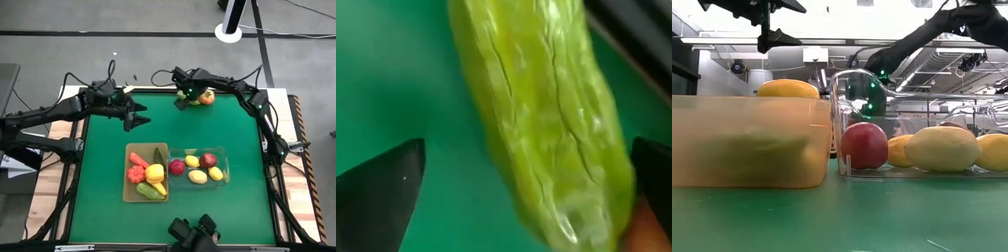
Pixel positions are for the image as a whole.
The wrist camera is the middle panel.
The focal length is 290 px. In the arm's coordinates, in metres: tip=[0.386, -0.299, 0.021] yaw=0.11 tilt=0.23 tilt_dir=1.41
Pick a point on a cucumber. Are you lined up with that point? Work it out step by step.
Cucumber: pixel (541, 92)
Going straight down, the gripper lands at: (535, 150)
Offset right in the picture ≈ -0.002 m
Offset up in the picture ≈ 0.024 m
Picture right, in the arm's axes = (cos(yaw), sin(yaw)) = (cos(0.11), sin(0.11)) = (0.994, 0.110)
Picture up, in the arm's axes = (-sin(yaw), cos(yaw)) = (-0.110, 0.994)
Move = offset right × picture right + offset up × picture up = -0.002 × (0.994, 0.110) + 0.024 × (-0.110, 0.994) = (-0.005, 0.024) m
Target = tip + move = (0.386, -0.299) + (-0.005, 0.024) = (0.381, -0.275) m
Distance to move = √((-0.005)² + 0.024²) = 0.025 m
Lined up (within 0.02 m)? 0.025 ≥ 0.02, so no
